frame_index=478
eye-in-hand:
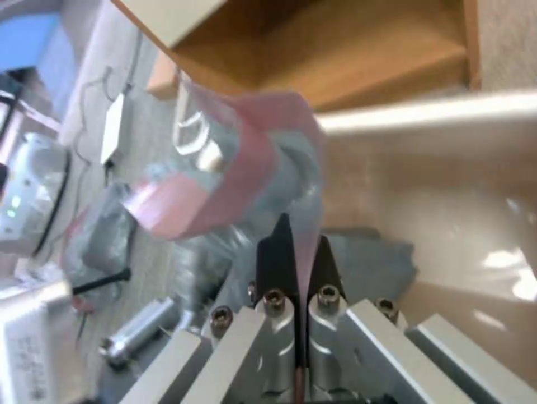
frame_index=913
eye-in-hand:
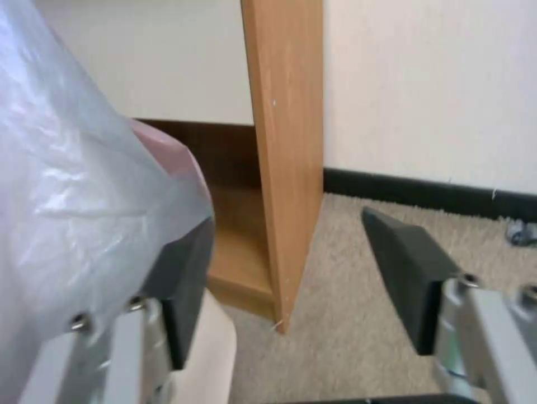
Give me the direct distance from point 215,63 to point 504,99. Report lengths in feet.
roughly 1.8 feet
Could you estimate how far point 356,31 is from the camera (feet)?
1.8 feet, roughly.
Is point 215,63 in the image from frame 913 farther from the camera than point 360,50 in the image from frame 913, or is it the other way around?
It's point 360,50 in the image from frame 913.
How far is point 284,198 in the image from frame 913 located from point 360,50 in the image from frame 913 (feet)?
Straight line: 1.1 feet.
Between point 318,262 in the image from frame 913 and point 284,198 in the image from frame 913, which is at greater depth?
Point 318,262 in the image from frame 913 lies farther out.
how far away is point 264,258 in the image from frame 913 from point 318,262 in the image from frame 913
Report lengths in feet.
I get 0.4 feet.
